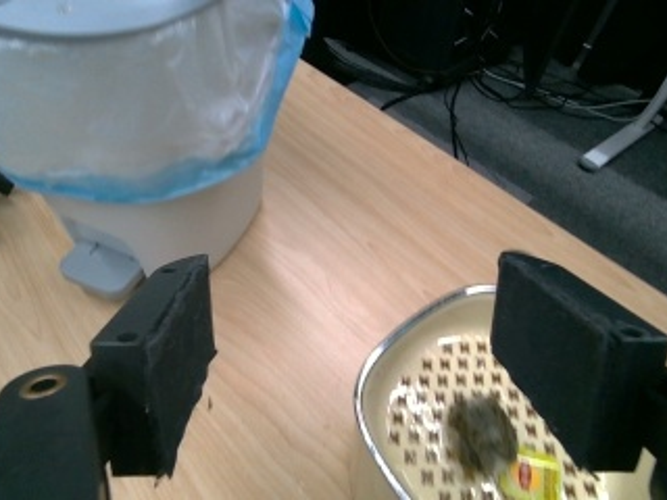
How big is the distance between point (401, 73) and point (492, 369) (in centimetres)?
175.8

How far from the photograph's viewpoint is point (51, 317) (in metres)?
0.38

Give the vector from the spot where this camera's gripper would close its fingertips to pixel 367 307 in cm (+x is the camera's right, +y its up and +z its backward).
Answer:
(2.7, -4.6, -30.6)

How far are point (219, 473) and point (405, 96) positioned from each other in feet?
5.68

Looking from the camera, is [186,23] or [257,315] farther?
[257,315]

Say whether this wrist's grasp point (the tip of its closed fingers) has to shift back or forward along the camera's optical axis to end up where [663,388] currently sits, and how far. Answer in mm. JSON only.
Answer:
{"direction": "back", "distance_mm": 51}

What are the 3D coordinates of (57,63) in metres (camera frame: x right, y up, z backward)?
(-0.139, 0.094, -0.220)

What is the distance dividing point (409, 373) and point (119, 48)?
23.6 centimetres

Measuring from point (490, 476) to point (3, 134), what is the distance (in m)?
0.33

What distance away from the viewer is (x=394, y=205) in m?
0.50

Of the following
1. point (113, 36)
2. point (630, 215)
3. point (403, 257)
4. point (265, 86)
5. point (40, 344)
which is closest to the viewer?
point (113, 36)

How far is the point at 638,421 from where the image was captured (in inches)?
2.49

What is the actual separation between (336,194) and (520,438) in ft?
1.04

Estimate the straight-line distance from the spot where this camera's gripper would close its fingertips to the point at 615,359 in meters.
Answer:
0.06

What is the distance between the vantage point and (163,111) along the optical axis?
25.6 cm

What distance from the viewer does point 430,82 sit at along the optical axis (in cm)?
182.4

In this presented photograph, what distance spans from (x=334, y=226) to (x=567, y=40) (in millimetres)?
2040

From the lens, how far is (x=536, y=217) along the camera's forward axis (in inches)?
20.20

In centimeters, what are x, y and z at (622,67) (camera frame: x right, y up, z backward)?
(118.6, 75.2, -190.4)

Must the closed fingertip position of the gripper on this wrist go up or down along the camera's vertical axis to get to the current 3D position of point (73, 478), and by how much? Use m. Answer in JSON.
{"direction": "down", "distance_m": 0.017}

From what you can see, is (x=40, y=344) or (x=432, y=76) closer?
(x=40, y=344)

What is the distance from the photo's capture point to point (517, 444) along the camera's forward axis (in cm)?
23.7

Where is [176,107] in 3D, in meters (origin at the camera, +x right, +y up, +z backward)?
(-0.091, 0.082, -0.257)

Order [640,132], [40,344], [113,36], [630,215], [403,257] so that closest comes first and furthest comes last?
[113,36] < [40,344] < [403,257] < [630,215] < [640,132]

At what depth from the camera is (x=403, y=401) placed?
10.22 inches

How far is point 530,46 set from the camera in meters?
1.76
